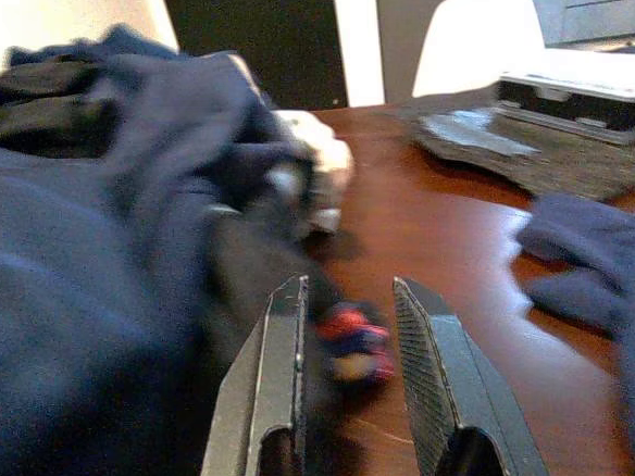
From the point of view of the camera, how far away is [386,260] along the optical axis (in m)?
0.312

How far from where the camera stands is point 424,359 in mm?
84

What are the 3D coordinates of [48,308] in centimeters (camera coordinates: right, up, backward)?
(-6.3, -1.6, -10.3)

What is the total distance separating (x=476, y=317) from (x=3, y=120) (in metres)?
0.267

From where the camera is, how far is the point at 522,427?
0.220 ft

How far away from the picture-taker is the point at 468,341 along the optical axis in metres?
0.082

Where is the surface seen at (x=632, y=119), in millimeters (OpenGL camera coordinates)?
(257, 97, -361)

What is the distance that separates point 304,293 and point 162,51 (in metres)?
0.233

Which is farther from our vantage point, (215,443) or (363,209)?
(363,209)

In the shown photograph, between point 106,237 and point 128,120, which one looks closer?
point 106,237

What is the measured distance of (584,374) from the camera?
0.208 metres

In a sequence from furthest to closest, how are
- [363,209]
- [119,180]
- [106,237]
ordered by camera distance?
[363,209] > [119,180] > [106,237]

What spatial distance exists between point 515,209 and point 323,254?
0.149 metres

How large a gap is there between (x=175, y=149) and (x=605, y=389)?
0.709 feet

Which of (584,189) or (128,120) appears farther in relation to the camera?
(584,189)

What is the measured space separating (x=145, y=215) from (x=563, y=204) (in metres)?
0.248

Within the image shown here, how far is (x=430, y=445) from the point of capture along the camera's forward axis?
7.7cm

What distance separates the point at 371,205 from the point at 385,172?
6.7 centimetres

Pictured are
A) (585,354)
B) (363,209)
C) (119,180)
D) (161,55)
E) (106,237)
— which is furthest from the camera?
(363,209)

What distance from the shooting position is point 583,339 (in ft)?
0.738

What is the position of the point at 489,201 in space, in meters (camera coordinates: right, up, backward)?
(0.136, 0.029, -0.351)

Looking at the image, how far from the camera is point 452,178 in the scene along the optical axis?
0.395 metres

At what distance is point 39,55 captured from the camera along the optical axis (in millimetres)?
274
